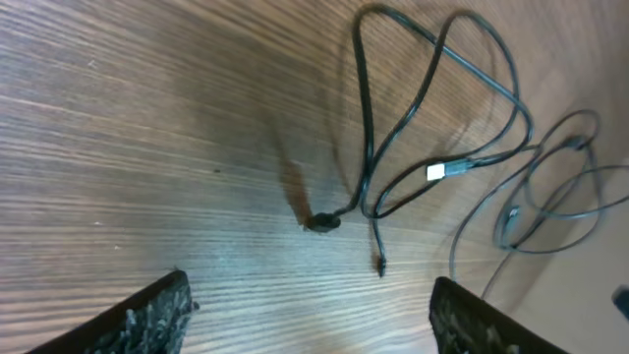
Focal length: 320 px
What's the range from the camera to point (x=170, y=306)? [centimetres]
8.2 centimetres
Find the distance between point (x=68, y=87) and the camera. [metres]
0.104 metres
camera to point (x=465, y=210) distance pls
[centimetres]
32.0 centimetres
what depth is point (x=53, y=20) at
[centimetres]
9.5 centimetres
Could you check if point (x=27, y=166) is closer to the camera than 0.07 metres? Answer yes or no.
no
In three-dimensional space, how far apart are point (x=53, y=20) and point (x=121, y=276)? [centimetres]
10.6 centimetres
